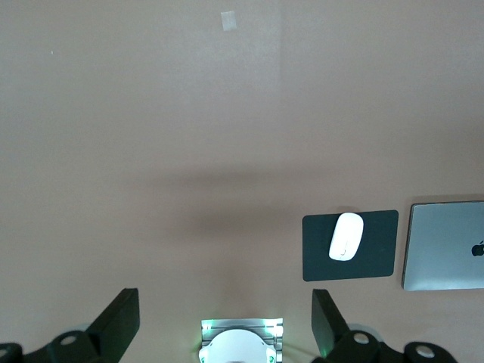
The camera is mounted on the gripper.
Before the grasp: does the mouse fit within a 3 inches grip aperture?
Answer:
Yes.
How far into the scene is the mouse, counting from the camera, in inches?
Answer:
Approximately 24.4 inches.
